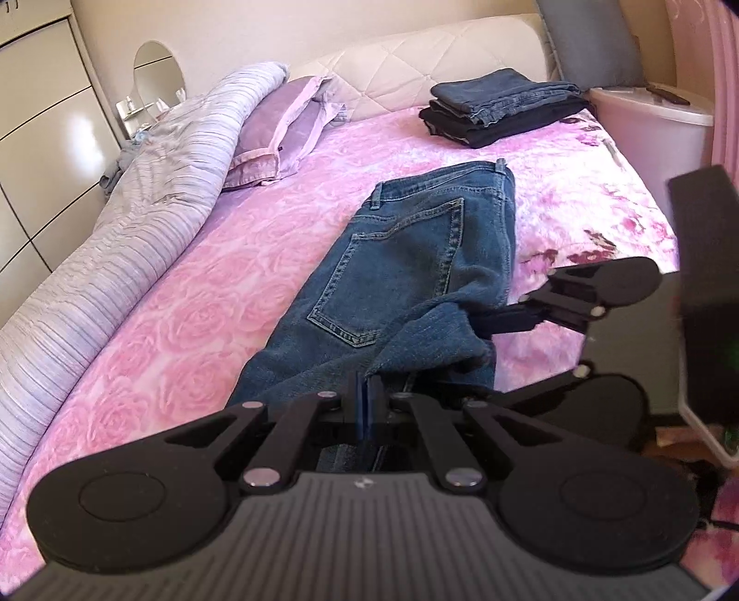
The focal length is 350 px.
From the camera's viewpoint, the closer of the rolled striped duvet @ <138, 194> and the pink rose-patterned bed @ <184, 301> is the pink rose-patterned bed.
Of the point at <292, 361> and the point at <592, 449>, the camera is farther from the point at <292, 361>.
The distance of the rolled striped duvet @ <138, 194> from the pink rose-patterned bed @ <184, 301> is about 54.0 cm.
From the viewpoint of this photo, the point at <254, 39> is 109.8 cm away.
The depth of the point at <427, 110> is 72.1 cm.
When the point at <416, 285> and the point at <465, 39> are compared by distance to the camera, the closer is the point at <416, 285>.
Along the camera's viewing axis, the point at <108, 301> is 49.6 cm out.
